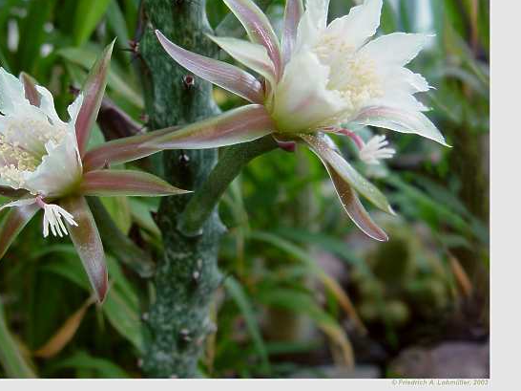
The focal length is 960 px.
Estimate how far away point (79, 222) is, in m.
0.36
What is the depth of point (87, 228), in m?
0.36
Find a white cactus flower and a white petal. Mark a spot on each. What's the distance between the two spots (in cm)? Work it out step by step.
White cactus flower: pixel (312, 87), depth ≈ 33.5 cm
White petal: pixel (314, 10), depth ≈ 35.0 cm
Difference in the image plane ≈ 2.9 cm
Depth difference = 35.0 - 33.5 = 1.5 cm
Distance = √(difference in the image plane² + depth difference²) = √(2.9² + 1.5²) = 3.3 cm
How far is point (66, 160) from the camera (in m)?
0.35
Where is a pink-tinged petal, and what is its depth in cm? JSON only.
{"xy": [219, 130], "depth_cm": 34.0}
